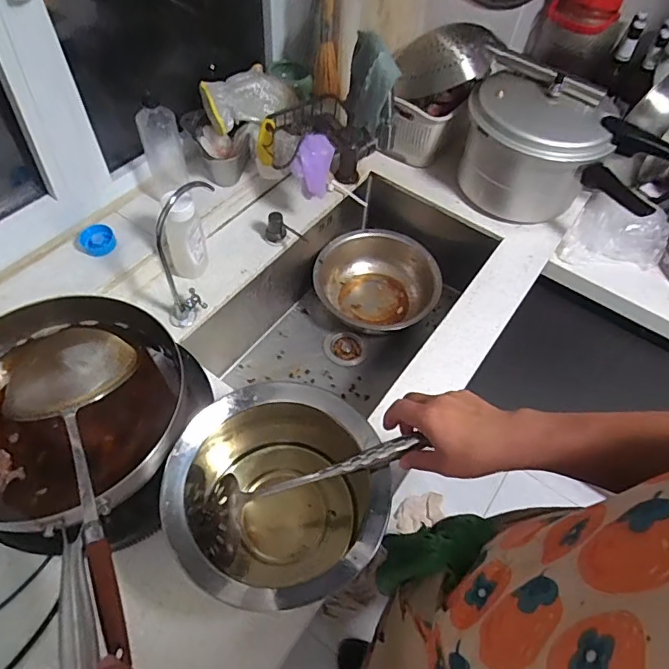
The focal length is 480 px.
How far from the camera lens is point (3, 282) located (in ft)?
2.763

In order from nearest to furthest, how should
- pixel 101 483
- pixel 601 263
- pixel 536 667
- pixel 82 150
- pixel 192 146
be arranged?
1. pixel 536 667
2. pixel 101 483
3. pixel 82 150
4. pixel 192 146
5. pixel 601 263

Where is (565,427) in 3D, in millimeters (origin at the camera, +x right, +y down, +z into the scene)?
(229, 92, 477)

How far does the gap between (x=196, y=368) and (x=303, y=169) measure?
16.87 inches

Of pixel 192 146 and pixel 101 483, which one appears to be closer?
pixel 101 483

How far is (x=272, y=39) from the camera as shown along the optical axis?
41.76 inches

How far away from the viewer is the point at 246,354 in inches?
42.49

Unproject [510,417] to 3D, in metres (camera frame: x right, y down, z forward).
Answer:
(0.181, 0.085, 0.494)

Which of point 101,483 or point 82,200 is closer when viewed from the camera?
point 101,483

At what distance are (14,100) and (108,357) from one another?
0.379m

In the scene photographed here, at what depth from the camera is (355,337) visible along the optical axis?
3.737 feet

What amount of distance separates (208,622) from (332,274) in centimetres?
80.3

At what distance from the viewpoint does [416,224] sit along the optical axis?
119.8cm

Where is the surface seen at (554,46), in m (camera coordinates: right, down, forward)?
(0.535, -0.701, 1.173)

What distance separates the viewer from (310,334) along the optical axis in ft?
3.735

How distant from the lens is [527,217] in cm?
103.3

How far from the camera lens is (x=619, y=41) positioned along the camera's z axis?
1136 millimetres

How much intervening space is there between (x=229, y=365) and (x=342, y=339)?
0.268 metres

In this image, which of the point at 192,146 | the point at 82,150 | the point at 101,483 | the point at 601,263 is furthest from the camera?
the point at 601,263

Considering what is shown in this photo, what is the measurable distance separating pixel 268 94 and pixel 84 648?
3.180 ft

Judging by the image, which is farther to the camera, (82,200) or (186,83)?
(186,83)

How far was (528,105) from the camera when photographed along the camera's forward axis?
0.941 meters

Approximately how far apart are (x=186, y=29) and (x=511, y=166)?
801 millimetres
